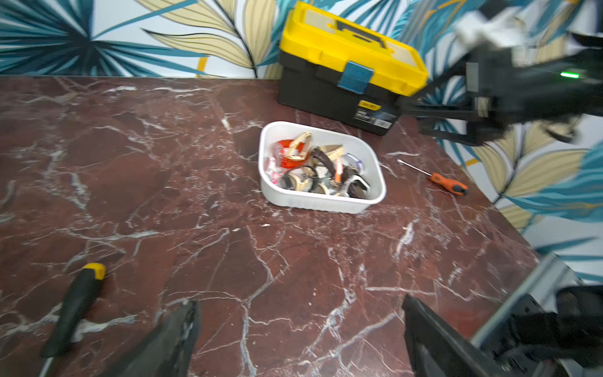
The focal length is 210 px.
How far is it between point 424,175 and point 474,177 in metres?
0.234

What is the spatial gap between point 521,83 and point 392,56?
34.1 cm

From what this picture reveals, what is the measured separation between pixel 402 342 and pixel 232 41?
695 millimetres

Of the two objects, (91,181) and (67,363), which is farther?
(91,181)

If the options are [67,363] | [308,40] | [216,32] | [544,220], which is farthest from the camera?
[544,220]

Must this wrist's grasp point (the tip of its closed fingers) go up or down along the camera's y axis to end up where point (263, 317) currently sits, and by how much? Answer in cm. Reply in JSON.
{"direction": "down", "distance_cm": 11.9}

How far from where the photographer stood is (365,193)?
1.422 feet

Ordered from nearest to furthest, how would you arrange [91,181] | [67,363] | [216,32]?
[67,363] → [91,181] → [216,32]

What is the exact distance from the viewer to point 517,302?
427 mm

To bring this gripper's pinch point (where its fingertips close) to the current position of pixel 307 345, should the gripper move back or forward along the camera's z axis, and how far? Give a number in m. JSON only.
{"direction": "forward", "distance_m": 0.196}

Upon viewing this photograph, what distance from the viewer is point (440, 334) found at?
0.234 ft

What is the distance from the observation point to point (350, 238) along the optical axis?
40.3 cm

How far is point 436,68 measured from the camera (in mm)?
704

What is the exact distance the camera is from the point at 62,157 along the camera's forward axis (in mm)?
333

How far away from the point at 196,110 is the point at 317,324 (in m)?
0.463

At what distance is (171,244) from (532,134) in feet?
2.779

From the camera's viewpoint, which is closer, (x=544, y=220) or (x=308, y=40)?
(x=308, y=40)

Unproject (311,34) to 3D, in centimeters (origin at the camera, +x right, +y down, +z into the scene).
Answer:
(2.2, -29.7, 43.7)

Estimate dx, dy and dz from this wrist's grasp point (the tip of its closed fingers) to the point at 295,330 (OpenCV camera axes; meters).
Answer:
(-0.007, 0.139, 0.202)

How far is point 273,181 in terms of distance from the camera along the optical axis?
1.290 feet

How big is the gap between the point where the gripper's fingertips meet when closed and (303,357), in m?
0.249

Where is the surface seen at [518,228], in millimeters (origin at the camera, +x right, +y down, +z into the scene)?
(626, 111, 606)

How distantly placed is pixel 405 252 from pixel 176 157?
0.475 meters

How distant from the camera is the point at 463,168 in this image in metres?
0.695

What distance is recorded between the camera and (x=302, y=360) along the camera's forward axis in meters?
0.281

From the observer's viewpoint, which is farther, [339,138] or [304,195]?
[339,138]

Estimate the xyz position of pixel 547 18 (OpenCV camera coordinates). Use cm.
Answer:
(57.2, -36.8, 48.7)
